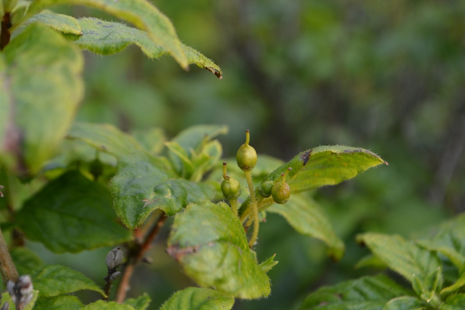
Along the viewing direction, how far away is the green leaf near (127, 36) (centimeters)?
~19.9 centimetres
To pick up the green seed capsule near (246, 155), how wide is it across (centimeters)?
~0.6 centimetres
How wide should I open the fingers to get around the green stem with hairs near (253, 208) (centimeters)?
~0.2 centimetres
